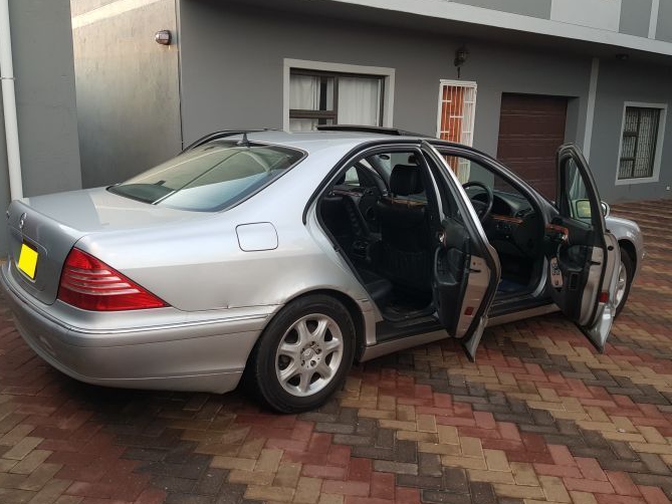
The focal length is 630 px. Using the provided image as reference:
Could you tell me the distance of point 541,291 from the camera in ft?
14.5

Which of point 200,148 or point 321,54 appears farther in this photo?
point 321,54

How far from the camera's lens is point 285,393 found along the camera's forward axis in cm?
321

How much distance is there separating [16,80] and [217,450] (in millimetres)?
4883

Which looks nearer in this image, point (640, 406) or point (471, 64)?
point (640, 406)

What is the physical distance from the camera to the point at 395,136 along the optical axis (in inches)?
150

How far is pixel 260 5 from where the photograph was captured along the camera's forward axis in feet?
24.1

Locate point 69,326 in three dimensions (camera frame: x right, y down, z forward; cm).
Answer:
(-117, 33, 272)

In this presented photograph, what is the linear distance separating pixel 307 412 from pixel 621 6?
10157 mm

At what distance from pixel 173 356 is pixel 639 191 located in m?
13.1

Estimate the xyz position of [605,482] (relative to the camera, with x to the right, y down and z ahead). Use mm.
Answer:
(1242, 1064, 2888)

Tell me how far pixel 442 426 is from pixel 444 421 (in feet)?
0.20

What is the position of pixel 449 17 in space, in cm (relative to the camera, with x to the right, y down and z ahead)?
(146, -302, 815)

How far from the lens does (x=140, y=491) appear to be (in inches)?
104

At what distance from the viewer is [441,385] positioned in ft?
12.6

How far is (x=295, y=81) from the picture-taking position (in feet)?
26.3

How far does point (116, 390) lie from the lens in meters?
3.51

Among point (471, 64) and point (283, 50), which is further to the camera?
point (471, 64)

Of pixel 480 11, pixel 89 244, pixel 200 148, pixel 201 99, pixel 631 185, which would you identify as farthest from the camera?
pixel 631 185

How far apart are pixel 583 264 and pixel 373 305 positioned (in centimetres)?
148

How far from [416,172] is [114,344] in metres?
2.15

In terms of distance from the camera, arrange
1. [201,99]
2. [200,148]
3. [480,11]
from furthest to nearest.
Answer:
[480,11] > [201,99] > [200,148]

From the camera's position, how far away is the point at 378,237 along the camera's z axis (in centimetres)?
463
